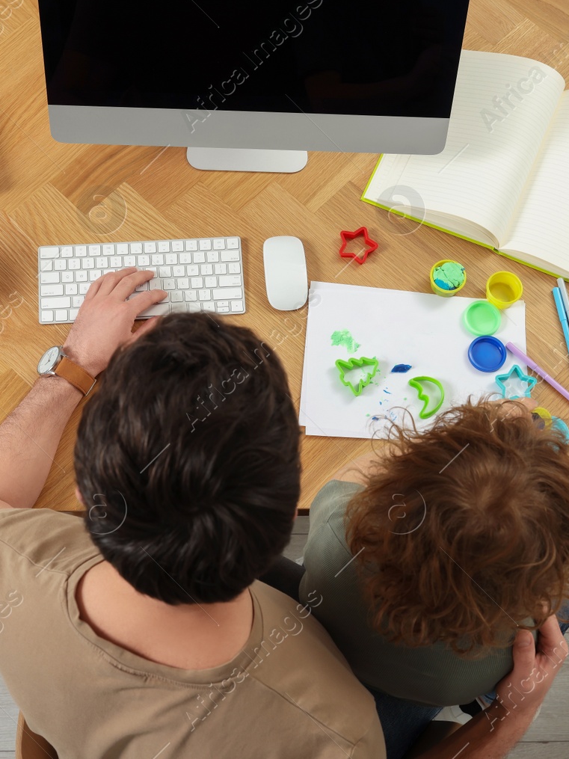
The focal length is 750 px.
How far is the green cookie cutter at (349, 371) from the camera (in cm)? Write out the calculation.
Edge pixels: (335, 364), (378, 364)
Real size across the view ≈ 6.4 cm
Size in pixels = 378 - 335 = 43 px
Depth = focal length · real size / size in pixels = 750 · 6.4 / 43 = 111.6 cm
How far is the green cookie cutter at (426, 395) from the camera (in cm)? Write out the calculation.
Edge pixels: (419, 376), (432, 416)
Real size across the view ≈ 6.3 cm
Size in pixels = √((432 - 419)² + (416 - 376)²) = 42 px
Depth = focal length · real size / size in pixels = 750 · 6.3 / 42 = 112.5 cm
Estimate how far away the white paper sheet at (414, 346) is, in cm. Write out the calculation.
Edge pixels: (304, 344), (526, 344)
Real size across the view ≈ 33.6 cm
Size in pixels = 526 - 304 = 222 px
Depth = focal length · real size / size in pixels = 750 · 33.6 / 222 = 113.5 cm
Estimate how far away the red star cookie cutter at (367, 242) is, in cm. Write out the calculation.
Edge pixels: (340, 245), (378, 245)
Real size across the view ≈ 6.0 cm
Size in pixels = 378 - 340 = 38 px
Depth = focal length · real size / size in pixels = 750 · 6.0 / 38 = 118.4 cm
